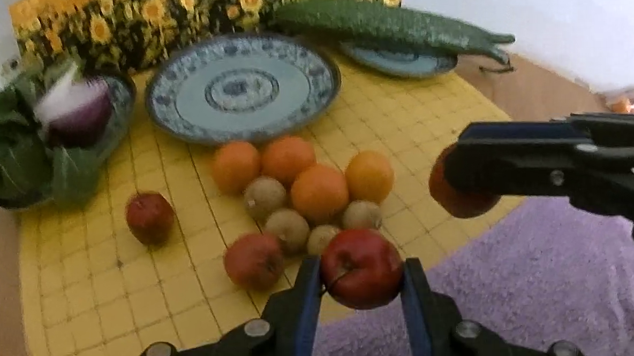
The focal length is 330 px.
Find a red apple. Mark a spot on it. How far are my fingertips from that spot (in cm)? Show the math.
Where the fingertips would meet: pixel (356, 266), depth ≈ 13.1 cm
Red apple: pixel (361, 268), depth ≈ 10.8 cm
Ahead = object depth - fingertip depth = 10.8 - 13.1 = -2.3 cm
Right of the fingertips ≈ 0.2 cm
Down from the fingertips ≈ -0.6 cm
Distance = sqrt(ahead^2 + right^2 + down^2) = sqrt((-2.3)^2 + 0.2^2 + (-0.6)^2) = 2.4 cm
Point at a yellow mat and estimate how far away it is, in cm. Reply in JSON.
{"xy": [103, 298], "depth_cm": 14.3}
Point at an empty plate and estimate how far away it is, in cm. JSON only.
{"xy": [243, 95], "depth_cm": 27.1}
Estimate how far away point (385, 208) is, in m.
0.221
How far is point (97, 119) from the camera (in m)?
0.182
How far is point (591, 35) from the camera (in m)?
0.397
